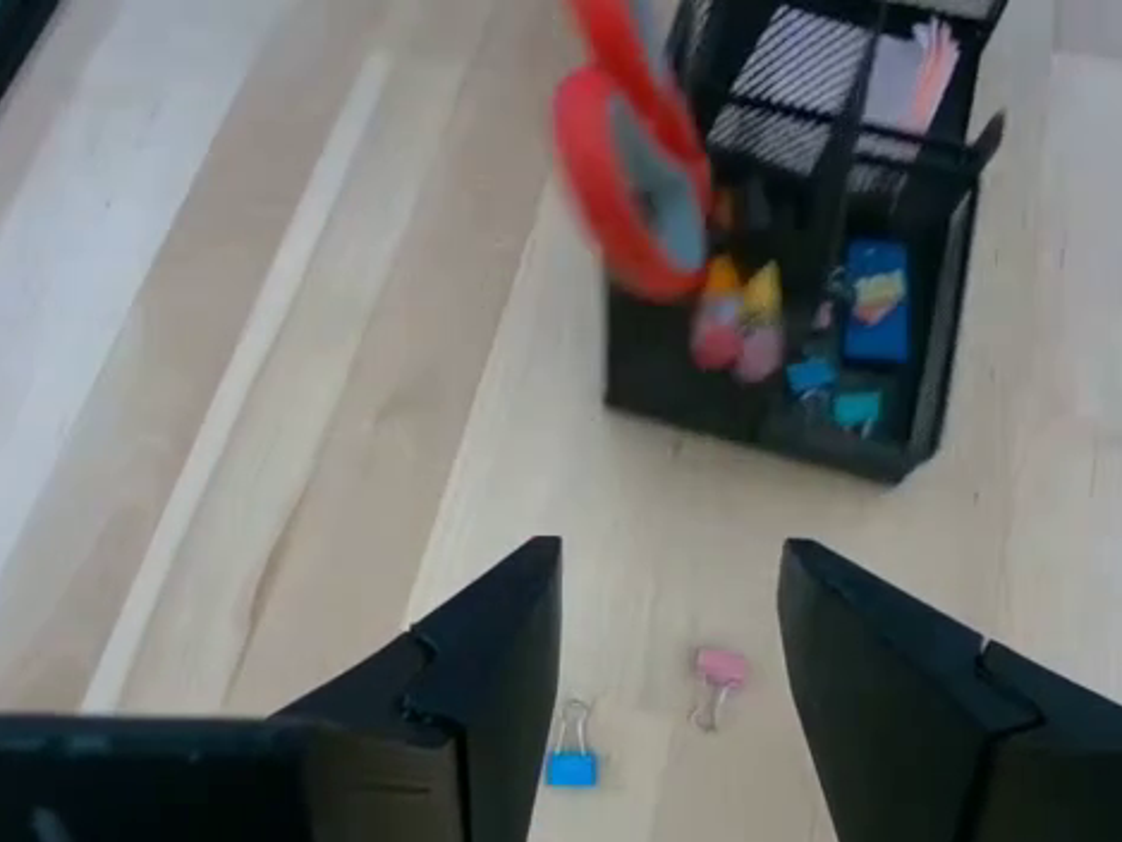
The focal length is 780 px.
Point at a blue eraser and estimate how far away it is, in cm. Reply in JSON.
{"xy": [812, 374], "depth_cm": 27.3}
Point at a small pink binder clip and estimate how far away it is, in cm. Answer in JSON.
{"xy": [721, 666], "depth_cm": 24.9}
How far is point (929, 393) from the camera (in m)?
0.262
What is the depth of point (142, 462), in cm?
27.8
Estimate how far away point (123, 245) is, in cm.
30.5
